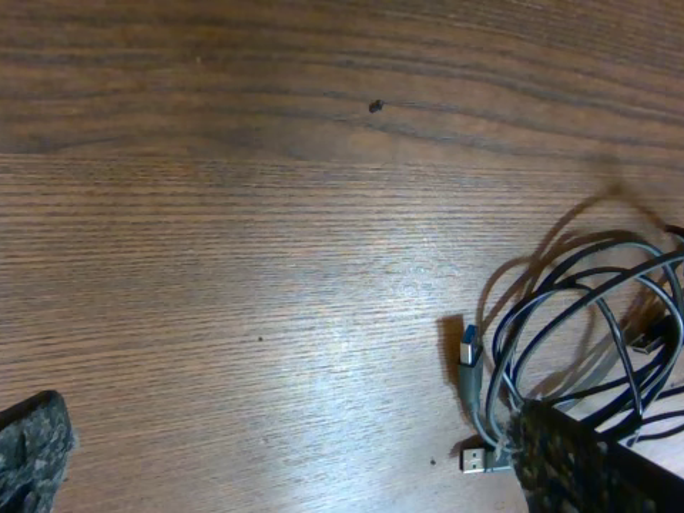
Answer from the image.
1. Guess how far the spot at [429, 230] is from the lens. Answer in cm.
18.0 cm
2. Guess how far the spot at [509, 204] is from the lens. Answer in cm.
19.3 cm
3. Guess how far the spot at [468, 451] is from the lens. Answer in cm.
25.2 cm
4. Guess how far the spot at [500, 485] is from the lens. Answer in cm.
28.4 cm
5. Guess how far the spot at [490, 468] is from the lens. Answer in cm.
26.0 cm
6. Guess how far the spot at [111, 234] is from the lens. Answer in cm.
12.8 cm
